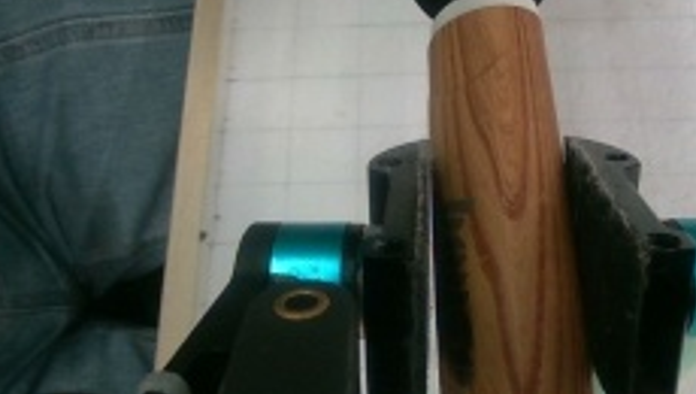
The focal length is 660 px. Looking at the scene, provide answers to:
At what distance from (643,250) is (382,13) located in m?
0.186

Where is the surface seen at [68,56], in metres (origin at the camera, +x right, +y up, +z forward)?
(-0.135, 0.069, 0.336)

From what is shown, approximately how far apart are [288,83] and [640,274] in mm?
181

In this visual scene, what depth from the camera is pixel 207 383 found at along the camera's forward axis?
69 mm

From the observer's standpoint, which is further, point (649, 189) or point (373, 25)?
point (373, 25)

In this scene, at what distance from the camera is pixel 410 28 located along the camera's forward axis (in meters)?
0.233

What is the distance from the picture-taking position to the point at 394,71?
0.751 feet

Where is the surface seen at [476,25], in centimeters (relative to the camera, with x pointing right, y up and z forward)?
(1.8, 2.4, 9.0)

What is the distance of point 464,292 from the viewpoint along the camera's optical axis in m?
0.080

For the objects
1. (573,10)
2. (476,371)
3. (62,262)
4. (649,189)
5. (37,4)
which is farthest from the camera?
(62,262)

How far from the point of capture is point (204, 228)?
0.726 feet

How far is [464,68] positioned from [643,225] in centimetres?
3.3

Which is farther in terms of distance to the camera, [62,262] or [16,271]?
[62,262]

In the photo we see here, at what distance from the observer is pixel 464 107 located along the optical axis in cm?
8.6

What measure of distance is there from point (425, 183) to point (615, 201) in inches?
0.97

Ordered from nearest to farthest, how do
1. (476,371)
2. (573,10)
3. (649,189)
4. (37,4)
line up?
(476,371) → (649,189) → (573,10) → (37,4)

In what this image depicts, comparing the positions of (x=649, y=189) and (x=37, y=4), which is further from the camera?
(x=37, y=4)

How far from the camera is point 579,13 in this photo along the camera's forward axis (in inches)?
8.87

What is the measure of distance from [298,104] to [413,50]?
0.045 meters

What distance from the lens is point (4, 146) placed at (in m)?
0.340

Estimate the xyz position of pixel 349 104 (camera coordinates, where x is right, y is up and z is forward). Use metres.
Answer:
(0.001, 0.032, 0.227)

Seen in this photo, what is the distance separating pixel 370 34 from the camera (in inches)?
9.24

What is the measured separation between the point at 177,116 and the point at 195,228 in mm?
142
